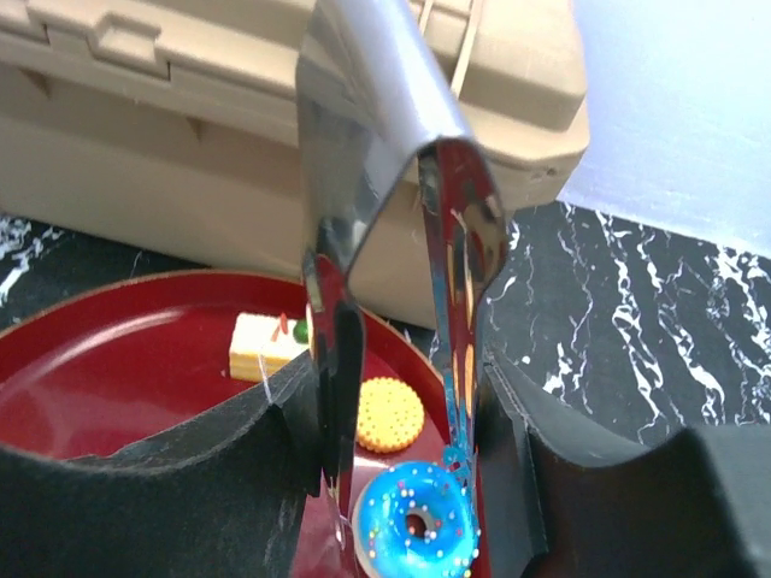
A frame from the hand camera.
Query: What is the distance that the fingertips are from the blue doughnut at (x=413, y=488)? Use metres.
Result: Around 0.154 m
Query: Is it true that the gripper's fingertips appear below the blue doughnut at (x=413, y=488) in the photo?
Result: No
